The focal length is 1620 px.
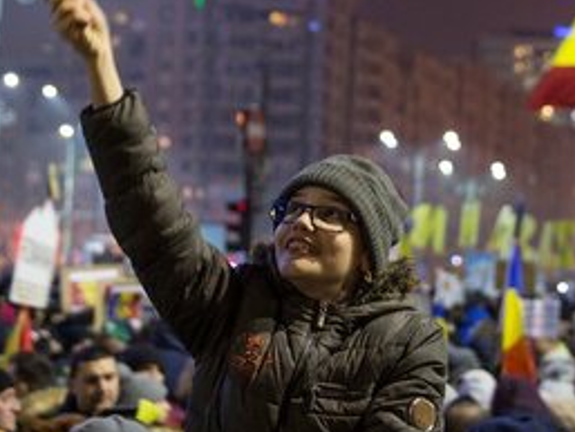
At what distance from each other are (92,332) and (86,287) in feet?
11.3

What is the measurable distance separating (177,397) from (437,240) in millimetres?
22504

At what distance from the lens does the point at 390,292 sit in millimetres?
3262

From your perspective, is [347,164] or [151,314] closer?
[347,164]

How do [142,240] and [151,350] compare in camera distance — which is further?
[151,350]

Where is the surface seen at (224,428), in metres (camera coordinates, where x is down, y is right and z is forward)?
(0.41, -0.12, 3.16)

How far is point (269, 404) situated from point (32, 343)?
1125cm

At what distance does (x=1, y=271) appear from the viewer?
34860mm

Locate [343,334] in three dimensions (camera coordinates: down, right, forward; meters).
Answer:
(0.23, 0.11, 3.20)

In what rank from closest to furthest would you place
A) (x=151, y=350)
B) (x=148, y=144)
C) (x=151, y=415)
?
(x=148, y=144) < (x=151, y=415) < (x=151, y=350)

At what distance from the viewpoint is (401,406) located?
311 centimetres

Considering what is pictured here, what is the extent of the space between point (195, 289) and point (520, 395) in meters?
6.13

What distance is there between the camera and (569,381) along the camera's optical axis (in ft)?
40.0

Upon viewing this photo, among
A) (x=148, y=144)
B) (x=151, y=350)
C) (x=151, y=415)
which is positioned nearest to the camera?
(x=148, y=144)

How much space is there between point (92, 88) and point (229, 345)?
0.58m

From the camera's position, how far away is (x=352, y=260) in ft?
10.6

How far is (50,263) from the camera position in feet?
43.9

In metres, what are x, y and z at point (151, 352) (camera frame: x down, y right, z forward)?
(0.91, -0.90, 10.87)

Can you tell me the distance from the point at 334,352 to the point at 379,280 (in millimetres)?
181

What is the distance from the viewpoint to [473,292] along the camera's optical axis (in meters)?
27.1

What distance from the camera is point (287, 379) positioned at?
3124 mm

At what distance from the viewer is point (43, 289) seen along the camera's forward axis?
1305cm

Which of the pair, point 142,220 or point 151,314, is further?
point 151,314
